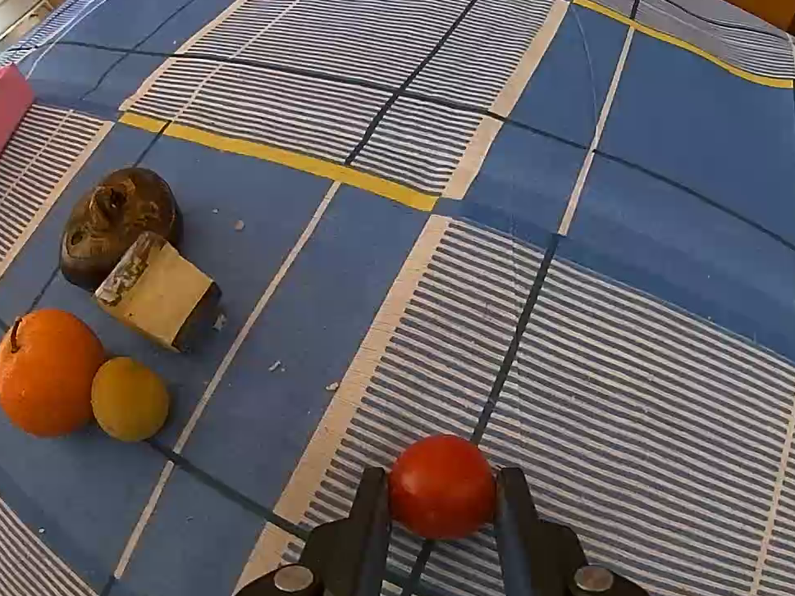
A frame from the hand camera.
Q1. Which lies at a shorter distance from the camera: the blue checked tablecloth seen at (658, 309) or the small yellow fruit seen at (130, 399)?
(A) the small yellow fruit
(B) the blue checked tablecloth
A1. (A) the small yellow fruit

Q2. Looking at the small red tomato seen at (442, 487), how wide is it?
(A) 2.5 cm
(B) 1.2 cm
(C) 0.5 cm
(D) 0.2 cm
A2. (A) 2.5 cm

Q3. What's the camera's distance to the dark brown fruit seen at (121, 227)?
(A) 66.3 cm
(B) 13.8 cm
(C) 30.2 cm
(D) 145.3 cm
A3. (B) 13.8 cm

Q4. What is the distance between the blue checked tablecloth seen at (658, 309) and the small yellow fruit seen at (130, 399), measured point to point?
(A) 15.8 cm
(B) 9.6 cm
A4. (A) 15.8 cm

